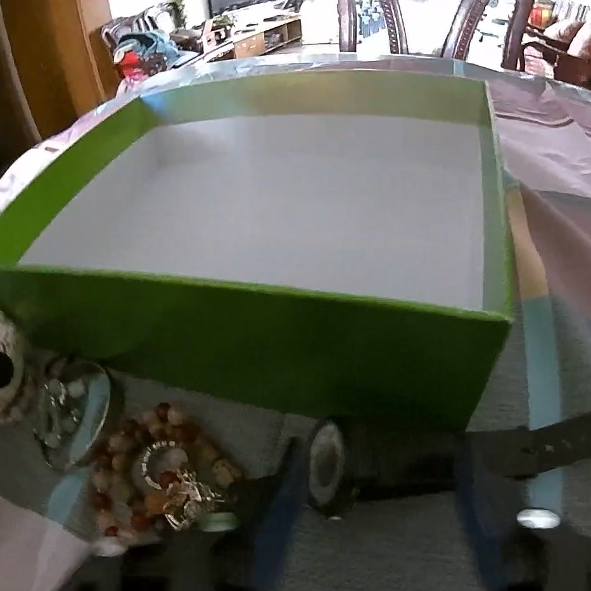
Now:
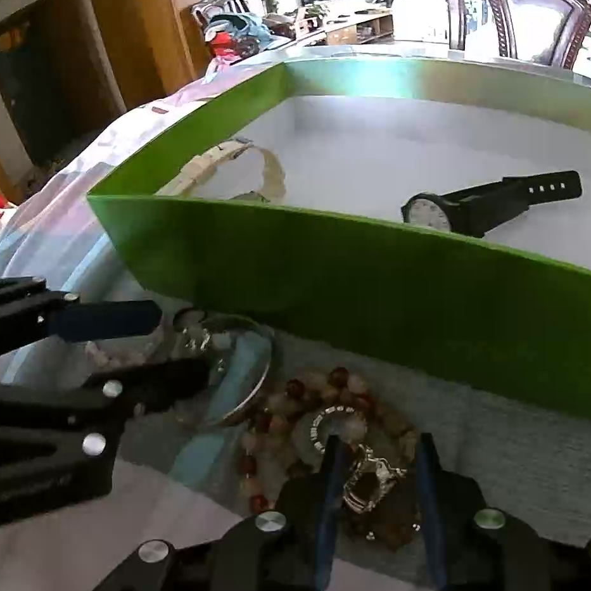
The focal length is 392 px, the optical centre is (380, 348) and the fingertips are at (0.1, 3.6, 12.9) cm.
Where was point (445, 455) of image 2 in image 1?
[256, 478]
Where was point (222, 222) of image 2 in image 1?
[68, 285]
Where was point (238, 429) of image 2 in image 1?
[89, 469]
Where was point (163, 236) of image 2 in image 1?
[23, 297]
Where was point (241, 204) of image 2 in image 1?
[82, 269]
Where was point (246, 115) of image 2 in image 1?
[107, 155]
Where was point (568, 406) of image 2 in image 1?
[387, 419]
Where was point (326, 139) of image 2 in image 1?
[187, 167]
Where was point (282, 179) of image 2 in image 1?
[139, 218]
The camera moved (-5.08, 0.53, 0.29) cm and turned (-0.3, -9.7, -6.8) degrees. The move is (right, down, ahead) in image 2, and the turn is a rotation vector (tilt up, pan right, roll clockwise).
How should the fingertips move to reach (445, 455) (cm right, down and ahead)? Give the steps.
Same point in image 1: (256, 478)
Lens distortion: too large to triangulate
Estimated depth ≈ 13.9 cm
Right of the camera = (x − centre x) × depth / focal length = (445 − 380) × 13.9 / 392 = 2.3 cm
Down from the camera = (y − centre y) × depth / focal length = (455 − 348) × 13.9 / 392 = 3.8 cm
From the fingertips = (right, down, depth) − fingertips = (2.3, 3.8, 13.9) − (0.1, 3.6, 12.9) = (2.2, 0.2, 1.0) cm
Would the fingertips close on that exact spot? maybe
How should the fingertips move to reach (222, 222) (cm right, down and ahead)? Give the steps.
Same point in image 1: (68, 285)
Lens distortion: too large to triangulate
Estimated depth ≈ 12.7 cm
Right of the camera ≈ -5.7 cm
Down from the camera ≈ -4.5 cm
From the fingertips = (right, down, depth) − fingertips = (-5.7, -4.5, 12.7) − (0.1, 3.6, 12.9) = (-5.8, -8.1, -0.2) cm
Would the fingertips close on that exact spot? no
